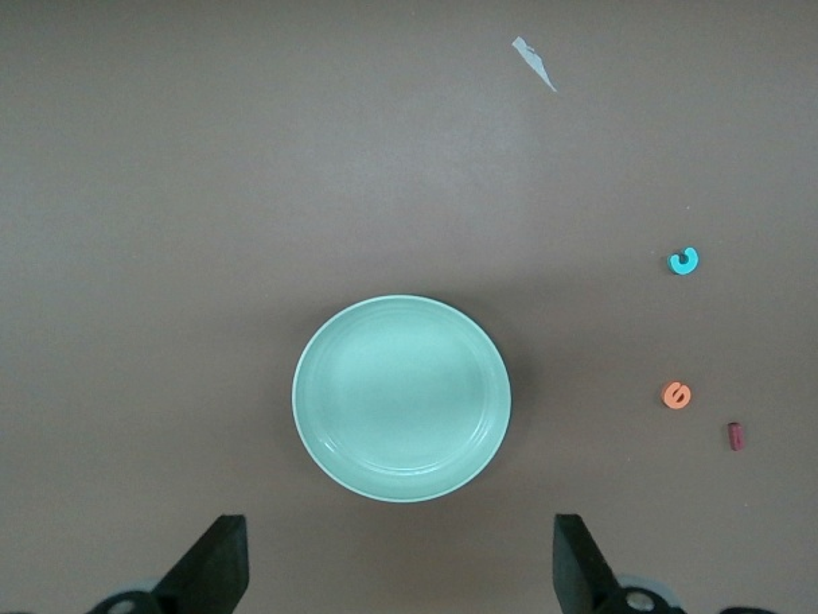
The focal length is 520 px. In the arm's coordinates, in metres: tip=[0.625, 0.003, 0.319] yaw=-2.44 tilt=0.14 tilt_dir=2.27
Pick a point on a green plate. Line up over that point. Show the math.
Green plate: at (402, 399)
Spot straight below the gripper: (423, 317)
Offset right in the picture ≈ -0.021 m
Offset up in the picture ≈ -0.079 m
Picture right, in the arm's axes = (cos(yaw), sin(yaw)) = (cos(-2.44), sin(-2.44)) = (-0.764, -0.645)
Picture up, in the arm's axes = (-sin(yaw), cos(yaw)) = (0.645, -0.764)
Move = offset right × picture right + offset up × picture up = -0.021 × (-0.764, -0.645) + (-0.079) × (0.645, -0.764) = (-0.035, 0.074) m
Target = tip + move = (0.625, 0.003) + (-0.035, 0.074) = (0.590, 0.077) m
Length of the move = √((-0.035)² + 0.074²) = 0.082 m
Lined up already (within 0.02 m)? 0.082 ≥ 0.02, so no
